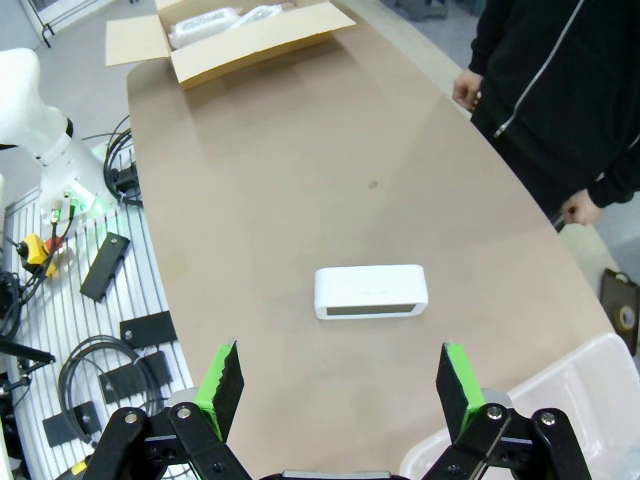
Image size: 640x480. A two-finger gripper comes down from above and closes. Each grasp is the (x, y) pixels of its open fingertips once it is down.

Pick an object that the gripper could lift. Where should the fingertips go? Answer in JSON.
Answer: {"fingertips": [[360, 263], [378, 324]]}

